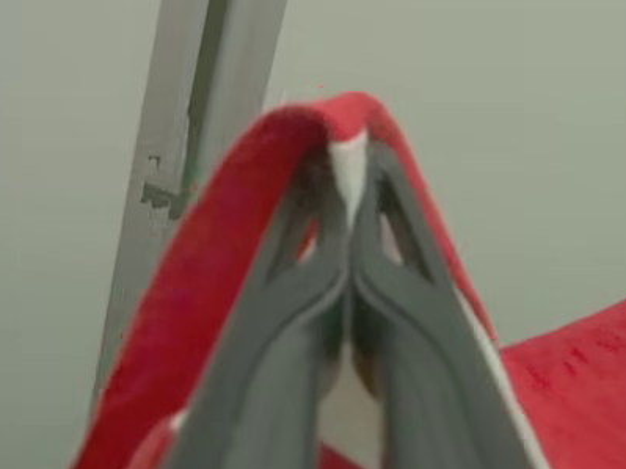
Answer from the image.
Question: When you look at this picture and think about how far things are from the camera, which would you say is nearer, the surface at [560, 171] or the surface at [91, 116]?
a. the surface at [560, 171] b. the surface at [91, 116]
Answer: b

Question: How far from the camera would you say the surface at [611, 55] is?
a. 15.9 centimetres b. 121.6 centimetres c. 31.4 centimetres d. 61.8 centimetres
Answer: d

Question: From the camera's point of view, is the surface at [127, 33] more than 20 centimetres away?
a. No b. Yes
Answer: b

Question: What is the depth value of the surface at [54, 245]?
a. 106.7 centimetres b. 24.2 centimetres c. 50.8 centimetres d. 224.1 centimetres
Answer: c

